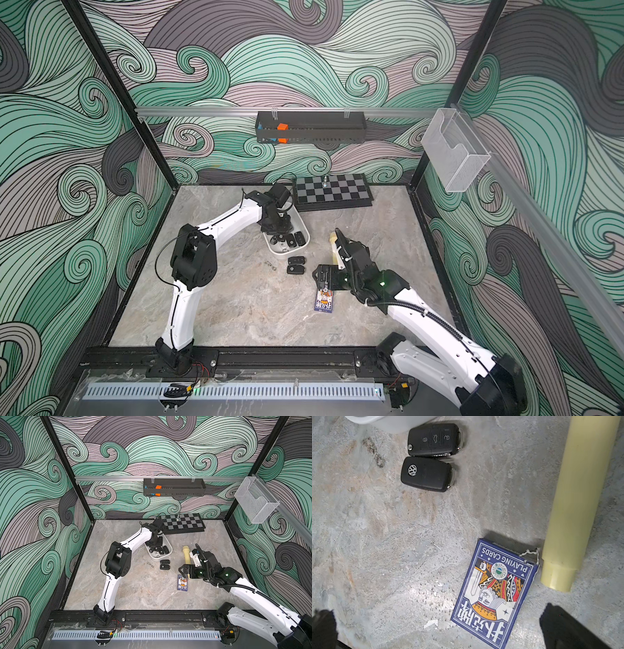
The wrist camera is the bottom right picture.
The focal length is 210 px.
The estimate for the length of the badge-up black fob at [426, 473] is 6.5 centimetres.
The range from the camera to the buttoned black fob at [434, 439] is 24.5 centimetres.
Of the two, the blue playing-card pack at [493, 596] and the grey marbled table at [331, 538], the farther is the grey marbled table.
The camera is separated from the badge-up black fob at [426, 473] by 24.9 centimetres.
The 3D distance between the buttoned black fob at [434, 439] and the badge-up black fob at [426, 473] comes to 3.7 centimetres.
